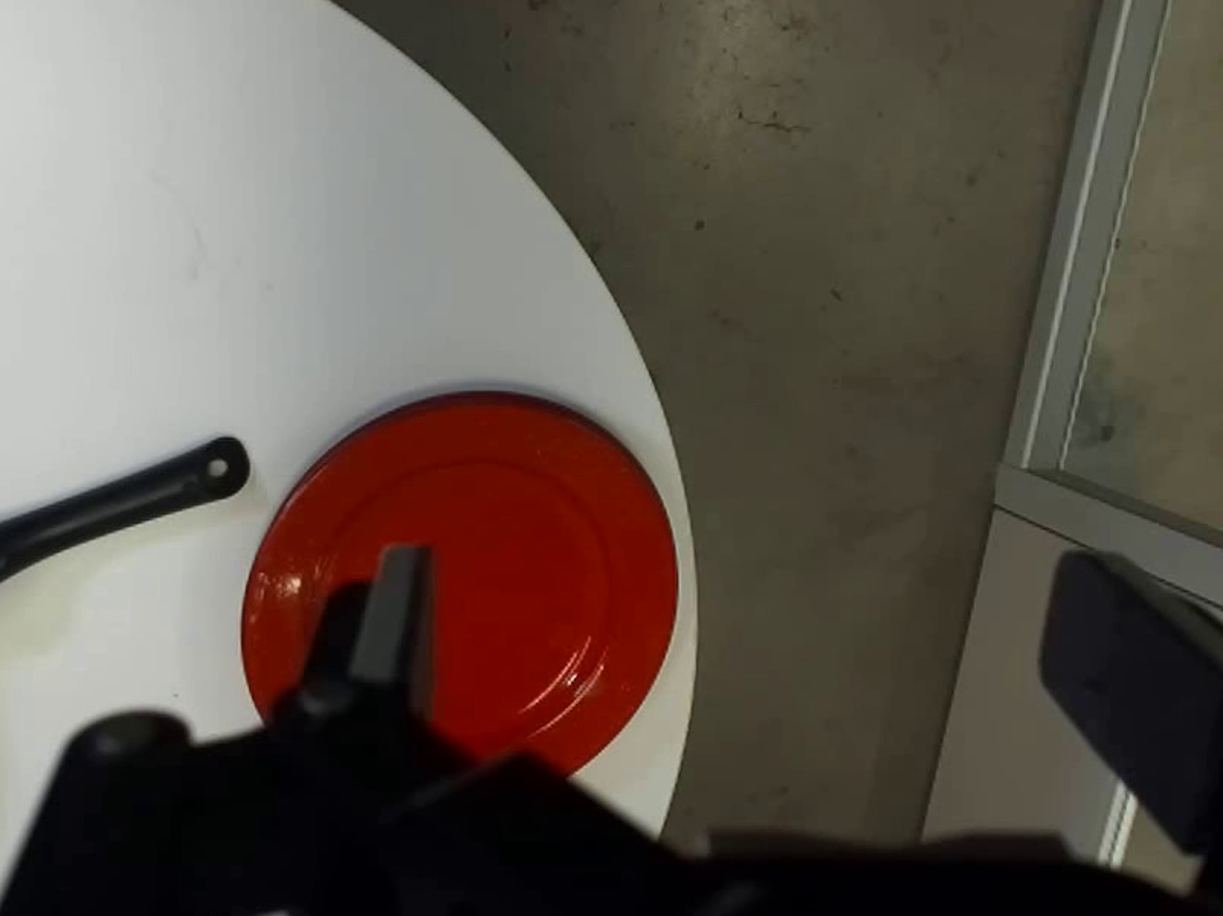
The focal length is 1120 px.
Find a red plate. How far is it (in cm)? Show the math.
Pixel: (539, 554)
Opposite edges: (265, 531), (675, 608)
Apparent size = sqrt((675 - 265)^2 + (608 - 531)^2) = 417 px
Real size ≈ 21.6 cm
Depth = focal length * real size / apparent size = 1120 * 21.6 / 417 = 58.0 cm
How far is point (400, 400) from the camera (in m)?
0.618
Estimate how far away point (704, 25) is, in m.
1.290
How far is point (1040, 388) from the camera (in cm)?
151.4
